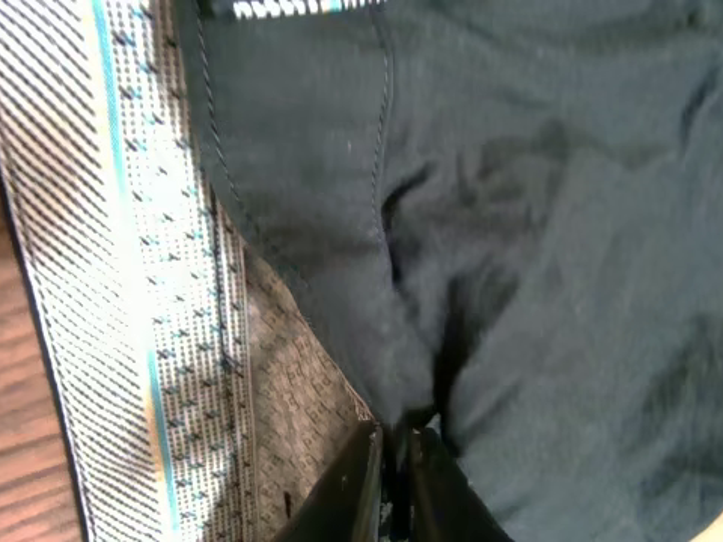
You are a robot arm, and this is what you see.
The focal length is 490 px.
> If I'm looking through this camera, how far away is point [668, 160]?
A. 0.167m
B. 0.084m
C. 0.042m
D. 0.021m
A. 0.167m
> Distance between point [134, 109] and point [655, 182] please
A. 0.112m
B. 0.077m
C. 0.165m
C. 0.165m
> Depth estimate for point [598, 327], please.
A. 0.248m
B. 0.173m
B. 0.173m
> What depth does the camera see point [642, 157] at?
A. 0.161m
B. 0.079m
C. 0.329m
A. 0.161m
> Distance, point [668, 160] to point [83, 443]?
A. 0.294m
B. 0.093m
C. 0.200m
D. 0.137m
C. 0.200m
> Where along the depth axis is point [134, 109], counting from the camera?
A. 0.166m
B. 0.102m
C. 0.063m
B. 0.102m
> Pick the farther one: point [655, 182] or point [226, 110].
A. point [226, 110]
B. point [655, 182]
B. point [655, 182]
